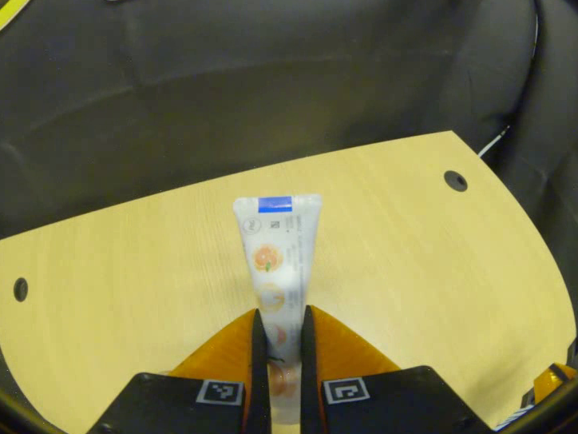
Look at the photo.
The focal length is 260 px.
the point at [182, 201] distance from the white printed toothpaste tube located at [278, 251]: 13 inches
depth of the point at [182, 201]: 15 inches
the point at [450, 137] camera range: 20 inches
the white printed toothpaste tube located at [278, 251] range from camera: 4 inches
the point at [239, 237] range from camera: 14 inches
